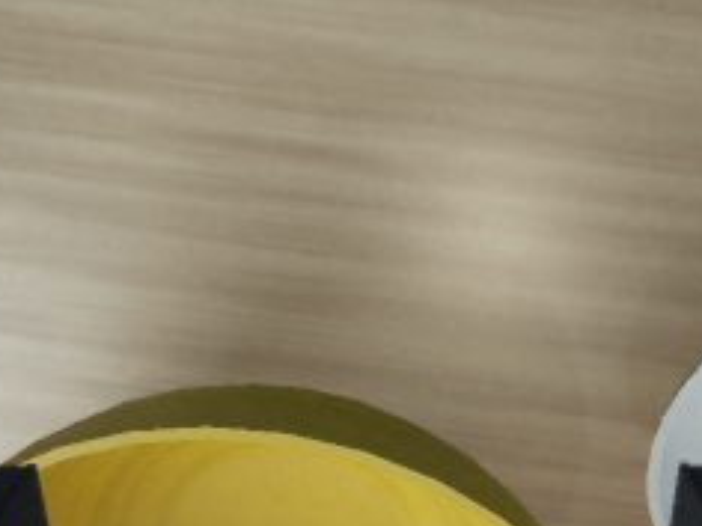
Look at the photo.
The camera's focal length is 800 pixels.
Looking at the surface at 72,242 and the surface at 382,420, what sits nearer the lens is the surface at 382,420.
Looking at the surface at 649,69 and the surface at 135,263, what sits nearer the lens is the surface at 649,69.
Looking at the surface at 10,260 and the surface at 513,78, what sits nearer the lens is the surface at 513,78.
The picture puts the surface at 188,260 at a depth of 9.3 in.
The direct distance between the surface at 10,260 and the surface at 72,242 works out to 0.8 in.
